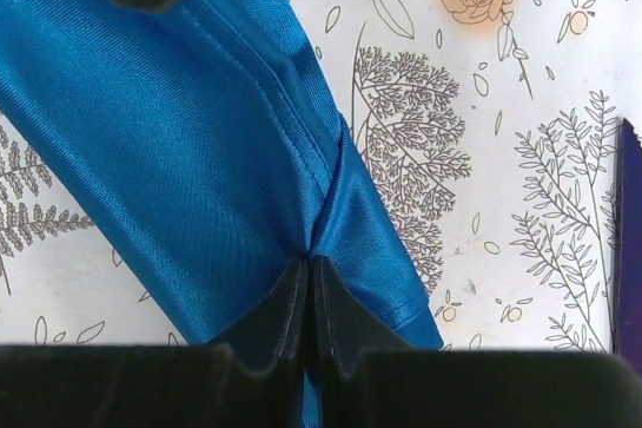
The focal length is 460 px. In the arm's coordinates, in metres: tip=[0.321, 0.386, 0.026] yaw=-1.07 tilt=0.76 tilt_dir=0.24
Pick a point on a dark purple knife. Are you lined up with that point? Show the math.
Dark purple knife: at (635, 327)
Where the gripper would land, going straight down: (304, 260)
Offset right in the image ≈ 0.139 m
Offset up in the image ≈ -0.036 m
Image right, in the arm's axes = (cos(yaw), sin(yaw)) = (cos(-1.07), sin(-1.07)) = (0.480, -0.877)
Image up, in the arm's axes = (-sin(yaw), cos(yaw)) = (0.877, 0.480)
Move = offset right * image right + offset up * image up = 0.139 * (0.480, -0.877) + (-0.036) * (0.877, 0.480) = (0.035, -0.139) m
Target = tip + move = (0.321, 0.386) + (0.035, -0.139) = (0.356, 0.247) m
Distance to move = sqrt(0.035^2 + (-0.139)^2) = 0.143 m
Lined up (within 0.02 m)? 0.143 >= 0.02, so no
